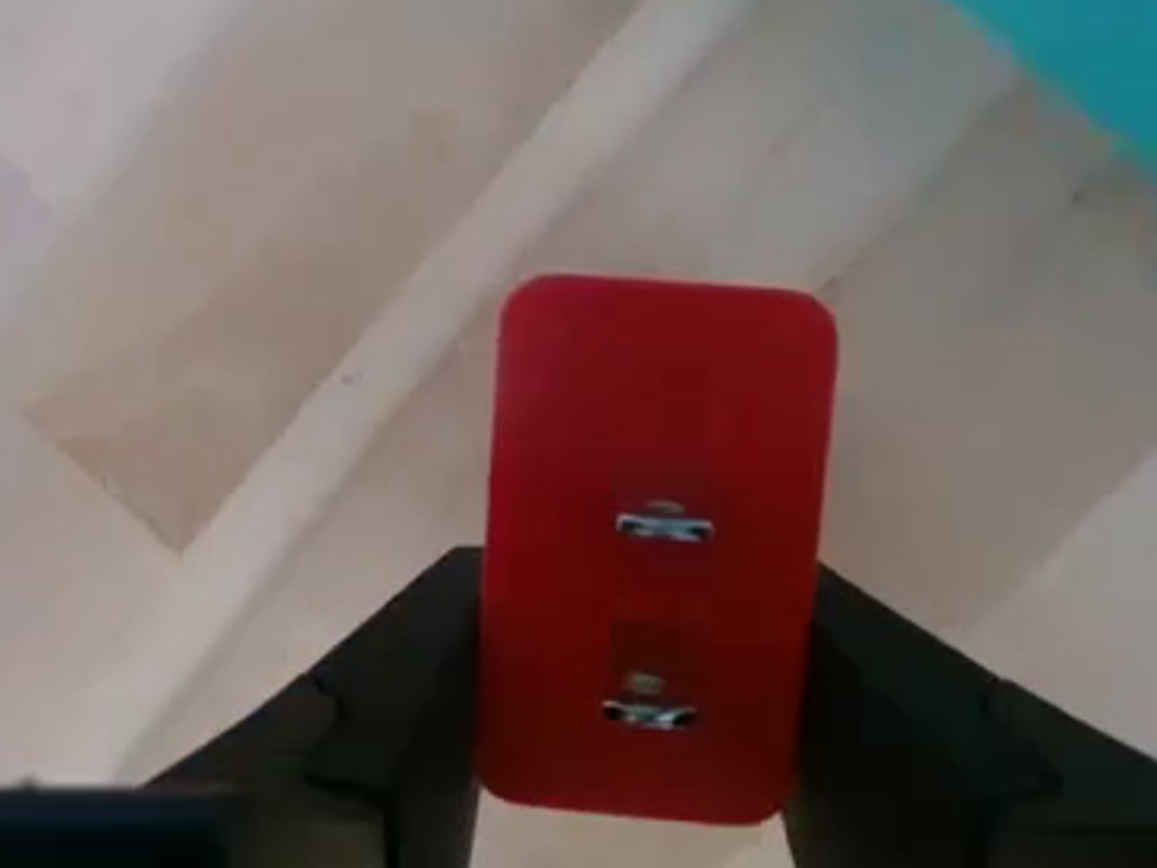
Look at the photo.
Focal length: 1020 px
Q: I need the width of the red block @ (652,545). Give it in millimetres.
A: 27 mm.
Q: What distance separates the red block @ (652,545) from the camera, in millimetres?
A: 84 mm.
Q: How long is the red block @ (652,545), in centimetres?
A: 4.6 cm.
